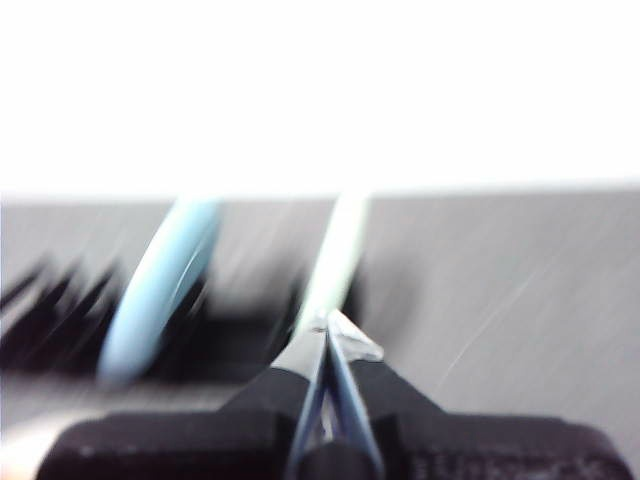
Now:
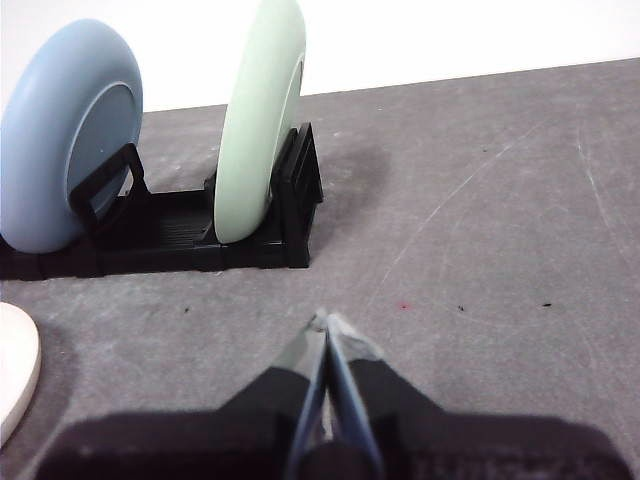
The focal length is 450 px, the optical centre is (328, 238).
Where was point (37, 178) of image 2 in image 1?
[147, 324]
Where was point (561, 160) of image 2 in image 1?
[578, 302]
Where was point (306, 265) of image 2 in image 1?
hidden
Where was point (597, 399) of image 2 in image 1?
out of view
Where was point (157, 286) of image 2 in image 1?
hidden
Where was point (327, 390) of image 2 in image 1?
on the gripper
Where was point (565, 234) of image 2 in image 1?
[576, 392]
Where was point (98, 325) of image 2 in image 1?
hidden
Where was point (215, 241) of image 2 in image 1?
hidden
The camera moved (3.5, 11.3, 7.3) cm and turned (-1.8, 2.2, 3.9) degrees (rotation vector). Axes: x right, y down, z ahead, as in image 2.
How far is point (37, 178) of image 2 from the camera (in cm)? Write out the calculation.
Match in image 1: (147, 324)
Lens distortion: small
With the camera's turn undone = (147, 324) rotated by (1.8, -2.2, -3.9) degrees = (134, 323)
Shift in y = 323 - 178 = 145 px
Pixels from centre = 323 - 238 = 85 px
Depth = (focal length · move down - pixels from centre · move ahead) / shift = (450 · 11.3 - 85 · 7.3) / 145 = (5085 - 620.5) / 145 = 4464.5 / 145 = 30.8 cm
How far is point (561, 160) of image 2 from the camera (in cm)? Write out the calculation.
Match in image 1: (578, 302)
Lens distortion: small
With the camera's turn undone = (578, 302) rotated by (1.8, -2.2, -3.9) degrees = (558, 270)
Shift in y = 270 - 160 = 110 px
Pixels from centre = 270 - 238 = 32 px
Depth = (focal length · move down - pixels from centre · move ahead) / shift = (450 · 11.3 - 32 · 7.3) / 110 = (5085 - 233.6) / 110 = 4851.4 / 110 = 44.1 cm
